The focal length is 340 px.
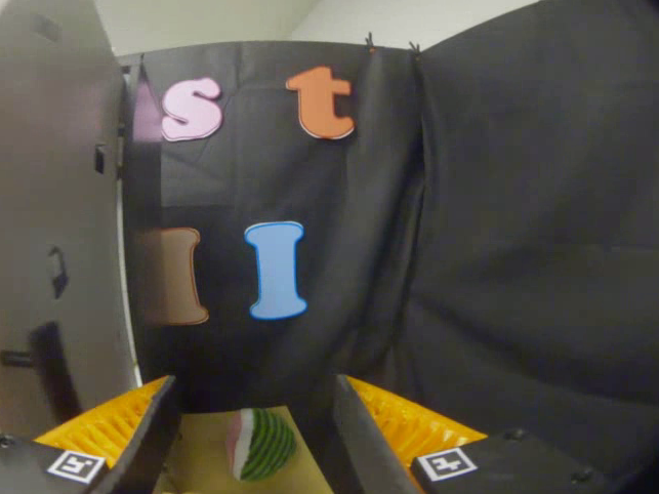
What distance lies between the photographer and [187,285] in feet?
2.821

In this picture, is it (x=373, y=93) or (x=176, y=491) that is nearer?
(x=176, y=491)

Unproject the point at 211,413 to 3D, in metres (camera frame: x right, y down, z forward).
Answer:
(-0.355, 0.622, 0.912)

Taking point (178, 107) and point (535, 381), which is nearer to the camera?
point (535, 381)

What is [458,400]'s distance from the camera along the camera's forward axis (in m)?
0.777

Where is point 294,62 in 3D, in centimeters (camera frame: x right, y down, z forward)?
(-8.0, -65.9, 89.5)

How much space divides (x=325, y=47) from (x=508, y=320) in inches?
40.73

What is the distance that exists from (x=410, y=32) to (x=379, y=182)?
0.687m

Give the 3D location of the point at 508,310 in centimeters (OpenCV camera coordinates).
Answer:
(42.3, 16.2, 69.0)

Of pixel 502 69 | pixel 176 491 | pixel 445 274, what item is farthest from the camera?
pixel 445 274

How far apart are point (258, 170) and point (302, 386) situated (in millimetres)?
764

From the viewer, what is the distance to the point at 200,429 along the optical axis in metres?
0.774

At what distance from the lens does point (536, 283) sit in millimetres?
628

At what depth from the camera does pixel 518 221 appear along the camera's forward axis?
0.687 meters

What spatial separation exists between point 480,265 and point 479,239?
75 mm

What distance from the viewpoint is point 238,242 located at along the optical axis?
89.5 centimetres

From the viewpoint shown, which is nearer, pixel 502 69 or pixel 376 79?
pixel 502 69

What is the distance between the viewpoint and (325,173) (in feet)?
3.088

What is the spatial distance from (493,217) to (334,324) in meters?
0.556

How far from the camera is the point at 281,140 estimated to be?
901mm

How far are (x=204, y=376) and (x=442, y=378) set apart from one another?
704mm

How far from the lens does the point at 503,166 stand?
2.353 feet

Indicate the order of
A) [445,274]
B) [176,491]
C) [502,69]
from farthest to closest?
[445,274], [502,69], [176,491]
